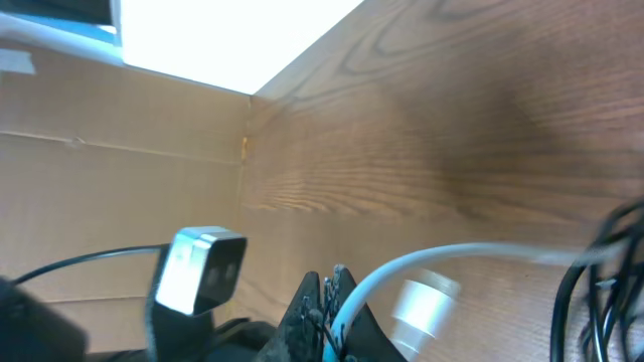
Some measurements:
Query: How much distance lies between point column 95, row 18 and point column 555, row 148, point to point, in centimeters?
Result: approx 84.8 cm
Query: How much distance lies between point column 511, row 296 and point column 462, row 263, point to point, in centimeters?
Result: approx 5.3 cm
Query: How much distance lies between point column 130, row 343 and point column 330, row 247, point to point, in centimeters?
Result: approx 68.6 cm
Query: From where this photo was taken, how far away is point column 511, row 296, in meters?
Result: Depth: 0.279 m.
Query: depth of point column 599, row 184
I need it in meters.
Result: I'd say 0.235 m.
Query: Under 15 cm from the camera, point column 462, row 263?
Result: no
